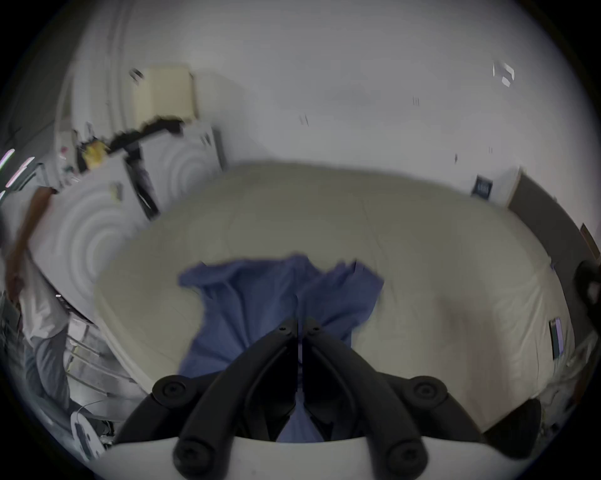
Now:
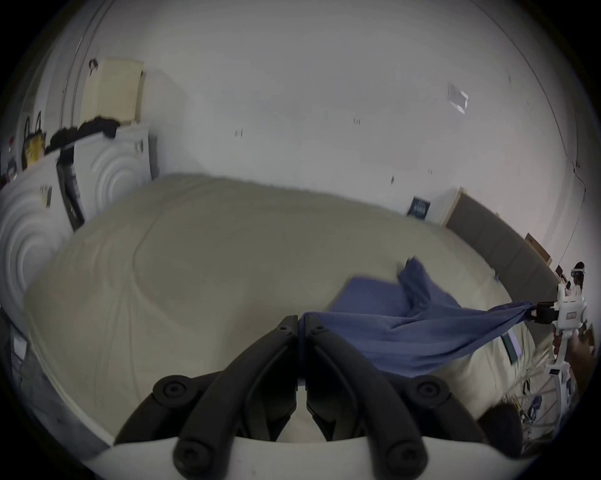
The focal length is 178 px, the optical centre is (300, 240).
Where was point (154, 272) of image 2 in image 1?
[250, 250]
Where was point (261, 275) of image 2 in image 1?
[355, 250]
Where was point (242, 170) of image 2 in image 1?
[310, 154]
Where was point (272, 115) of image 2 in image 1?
[334, 99]
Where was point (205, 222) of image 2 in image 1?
[291, 204]
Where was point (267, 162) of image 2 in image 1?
[334, 145]
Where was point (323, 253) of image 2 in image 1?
[404, 230]
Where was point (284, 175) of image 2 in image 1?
[352, 157]
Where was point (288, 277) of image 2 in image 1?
[378, 252]
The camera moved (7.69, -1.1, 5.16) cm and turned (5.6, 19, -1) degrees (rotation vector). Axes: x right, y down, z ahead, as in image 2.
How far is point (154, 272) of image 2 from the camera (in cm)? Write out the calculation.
Same point in image 1: (250, 250)
Lens distortion: too large to triangulate
Estimated depth ≈ 31.8 cm
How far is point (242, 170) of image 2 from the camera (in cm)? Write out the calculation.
Same point in image 1: (310, 154)
Lens distortion: too large to triangulate
Estimated depth ≈ 99.6 cm
